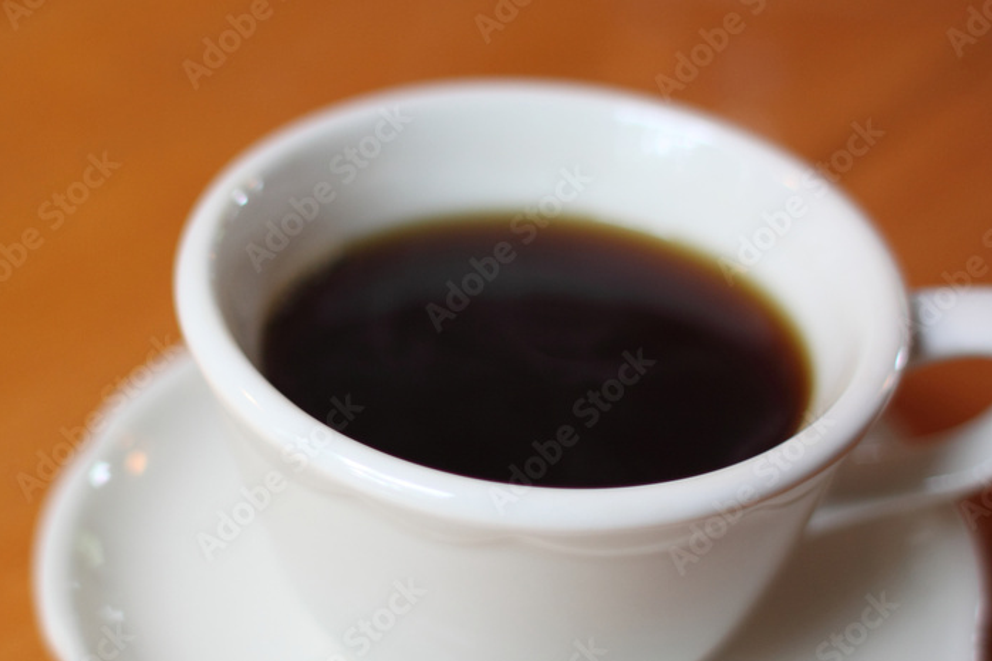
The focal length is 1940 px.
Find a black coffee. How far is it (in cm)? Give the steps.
Position in the image: (539, 356)
Edges: (266, 330), (807, 381)
Span in pixels = sqrt((807 - 266)^2 + (381 - 330)^2) = 543 px
Actual span: about 8.2 cm
Depth = focal length * actual span / span in pixels = 1940 * 8.2 / 543 = 29.3 cm
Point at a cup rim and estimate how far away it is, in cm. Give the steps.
Position in the image: (481, 493)
Edges: (174, 294), (884, 402)
Span in pixels = sqrt((884 - 174)^2 + (402 - 294)^2) = 718 px
Actual span: about 9.1 cm
Depth = focal length * actual span / span in pixels = 1940 * 9.1 / 718 = 24.6 cm
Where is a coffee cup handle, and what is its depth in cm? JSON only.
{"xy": [972, 439], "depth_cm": 27.6}
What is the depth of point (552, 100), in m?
0.30
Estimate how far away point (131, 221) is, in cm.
37.3
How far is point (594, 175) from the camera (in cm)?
31.0
